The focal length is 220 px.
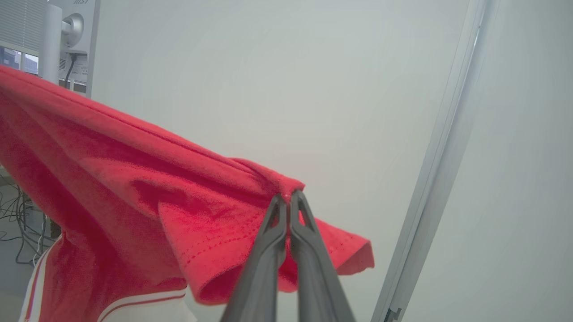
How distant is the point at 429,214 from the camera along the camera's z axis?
1.108 ft

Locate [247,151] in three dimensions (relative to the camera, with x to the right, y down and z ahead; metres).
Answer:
(-0.070, -0.051, 0.406)

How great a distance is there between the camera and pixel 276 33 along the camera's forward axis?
37.6 cm

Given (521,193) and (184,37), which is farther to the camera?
(184,37)

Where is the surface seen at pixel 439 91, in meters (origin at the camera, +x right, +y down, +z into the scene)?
(0.224, -0.129, 0.315)

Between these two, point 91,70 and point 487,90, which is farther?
point 91,70

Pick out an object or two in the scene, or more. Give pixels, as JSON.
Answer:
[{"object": "monitor", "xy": [74, 31]}]

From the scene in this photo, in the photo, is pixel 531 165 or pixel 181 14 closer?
pixel 531 165

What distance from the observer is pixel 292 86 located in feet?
1.216

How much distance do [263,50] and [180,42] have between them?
15.8cm

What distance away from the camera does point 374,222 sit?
14.78 inches

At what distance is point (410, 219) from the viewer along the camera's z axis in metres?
0.359

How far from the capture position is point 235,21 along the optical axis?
0.397 meters

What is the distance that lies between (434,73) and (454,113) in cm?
6.5

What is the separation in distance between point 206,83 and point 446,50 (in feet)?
1.268

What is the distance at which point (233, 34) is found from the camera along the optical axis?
0.385 metres

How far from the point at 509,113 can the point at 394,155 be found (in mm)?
159

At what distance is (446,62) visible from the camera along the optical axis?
0.308 m
